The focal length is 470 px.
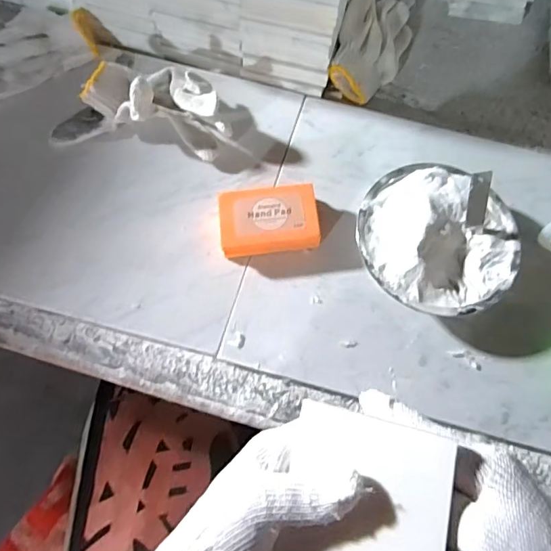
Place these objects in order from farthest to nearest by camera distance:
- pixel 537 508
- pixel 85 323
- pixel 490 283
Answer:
pixel 85 323
pixel 490 283
pixel 537 508

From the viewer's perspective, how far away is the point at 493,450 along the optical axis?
0.992ft

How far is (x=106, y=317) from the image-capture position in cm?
46.0

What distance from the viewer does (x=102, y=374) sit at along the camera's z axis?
462 millimetres

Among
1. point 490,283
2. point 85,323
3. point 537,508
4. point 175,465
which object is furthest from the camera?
point 175,465

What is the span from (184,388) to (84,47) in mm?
399

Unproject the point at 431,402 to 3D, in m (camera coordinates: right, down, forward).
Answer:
(0.139, 0.108, 0.424)

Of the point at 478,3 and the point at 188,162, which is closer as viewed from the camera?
the point at 188,162

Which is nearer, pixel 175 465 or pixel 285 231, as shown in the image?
pixel 285 231

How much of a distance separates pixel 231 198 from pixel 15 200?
0.23 m

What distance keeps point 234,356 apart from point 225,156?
0.20m

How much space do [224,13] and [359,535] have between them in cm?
47.3

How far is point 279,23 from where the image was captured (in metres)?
0.45

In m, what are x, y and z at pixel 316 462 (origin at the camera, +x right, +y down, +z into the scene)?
(0.028, 0.117, 0.327)

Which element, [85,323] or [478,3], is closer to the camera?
[85,323]

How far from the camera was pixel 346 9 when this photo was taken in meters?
0.51

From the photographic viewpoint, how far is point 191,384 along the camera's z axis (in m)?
0.45

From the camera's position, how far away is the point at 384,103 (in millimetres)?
530

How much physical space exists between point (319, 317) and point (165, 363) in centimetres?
14.5

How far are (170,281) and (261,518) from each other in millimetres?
231

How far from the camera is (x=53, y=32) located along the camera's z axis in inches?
21.21

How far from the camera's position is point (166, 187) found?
493 mm

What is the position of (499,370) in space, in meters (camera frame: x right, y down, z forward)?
(0.204, 0.084, 0.426)
